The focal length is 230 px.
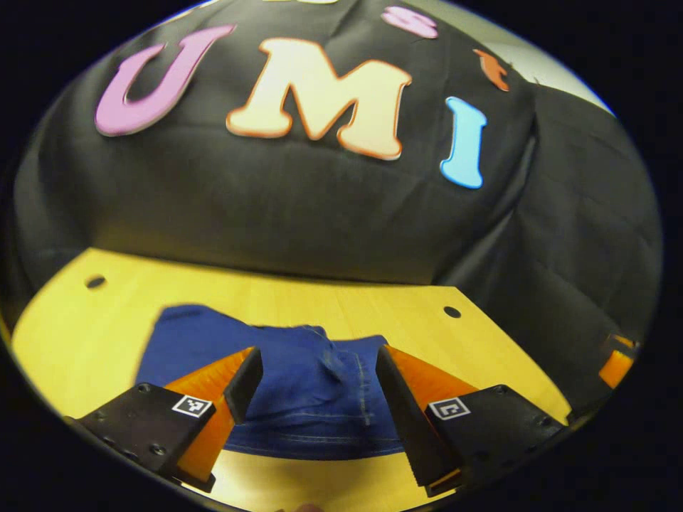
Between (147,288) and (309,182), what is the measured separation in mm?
396

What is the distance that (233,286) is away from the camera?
16.20 inches

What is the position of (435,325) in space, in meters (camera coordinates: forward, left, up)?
(0.463, -0.216, -0.176)

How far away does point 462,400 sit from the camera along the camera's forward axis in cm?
6.4

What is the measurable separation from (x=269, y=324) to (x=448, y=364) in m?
0.34

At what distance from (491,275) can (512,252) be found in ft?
0.38

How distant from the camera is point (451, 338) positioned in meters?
0.43

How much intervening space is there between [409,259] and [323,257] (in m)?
0.22

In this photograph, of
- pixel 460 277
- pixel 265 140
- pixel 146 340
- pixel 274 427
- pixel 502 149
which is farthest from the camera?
pixel 460 277

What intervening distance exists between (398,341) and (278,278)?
0.958 feet

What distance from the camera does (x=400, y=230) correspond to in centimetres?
50.9

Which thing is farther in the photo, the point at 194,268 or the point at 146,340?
the point at 194,268

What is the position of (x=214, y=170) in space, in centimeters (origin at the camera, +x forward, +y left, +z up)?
(32.9, 22.0, 17.4)

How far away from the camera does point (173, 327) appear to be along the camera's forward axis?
0.817 ft

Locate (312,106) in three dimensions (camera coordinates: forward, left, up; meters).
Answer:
(0.318, 0.045, 0.300)

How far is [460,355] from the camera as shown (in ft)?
1.26

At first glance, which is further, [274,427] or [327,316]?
[327,316]

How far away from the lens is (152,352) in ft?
0.64

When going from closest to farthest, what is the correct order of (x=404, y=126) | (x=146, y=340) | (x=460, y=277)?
(x=146, y=340) → (x=404, y=126) → (x=460, y=277)

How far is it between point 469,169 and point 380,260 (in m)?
0.36

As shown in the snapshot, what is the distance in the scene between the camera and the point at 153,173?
0.949 ft

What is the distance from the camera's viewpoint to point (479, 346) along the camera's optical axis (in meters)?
0.43

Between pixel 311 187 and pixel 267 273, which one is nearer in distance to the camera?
pixel 311 187
